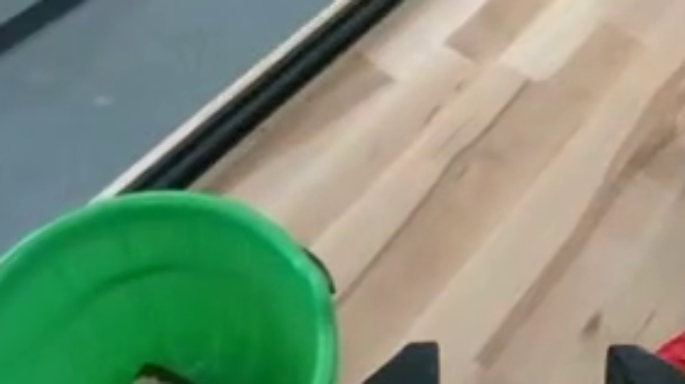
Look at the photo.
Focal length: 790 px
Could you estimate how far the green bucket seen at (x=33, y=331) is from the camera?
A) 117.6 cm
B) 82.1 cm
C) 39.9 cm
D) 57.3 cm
C
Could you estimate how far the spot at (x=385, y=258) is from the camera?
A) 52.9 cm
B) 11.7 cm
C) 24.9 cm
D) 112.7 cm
A
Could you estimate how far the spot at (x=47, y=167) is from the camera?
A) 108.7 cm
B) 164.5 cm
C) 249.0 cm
B
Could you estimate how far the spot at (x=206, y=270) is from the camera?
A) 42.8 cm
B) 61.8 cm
A
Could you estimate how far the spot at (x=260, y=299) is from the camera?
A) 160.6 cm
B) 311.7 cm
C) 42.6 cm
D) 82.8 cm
C
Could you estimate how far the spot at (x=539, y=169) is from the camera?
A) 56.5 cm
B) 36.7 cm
A
